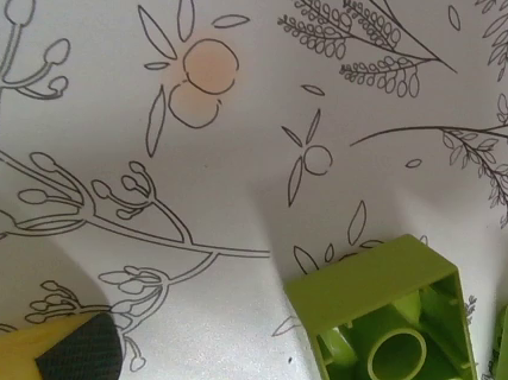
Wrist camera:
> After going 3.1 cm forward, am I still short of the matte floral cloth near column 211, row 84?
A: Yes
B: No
B: No
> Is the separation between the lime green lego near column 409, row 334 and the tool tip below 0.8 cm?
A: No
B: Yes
A: No
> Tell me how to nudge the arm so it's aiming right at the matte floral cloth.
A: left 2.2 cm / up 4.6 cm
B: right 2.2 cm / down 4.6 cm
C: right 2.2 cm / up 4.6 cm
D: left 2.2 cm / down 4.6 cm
A: left 2.2 cm / up 4.6 cm
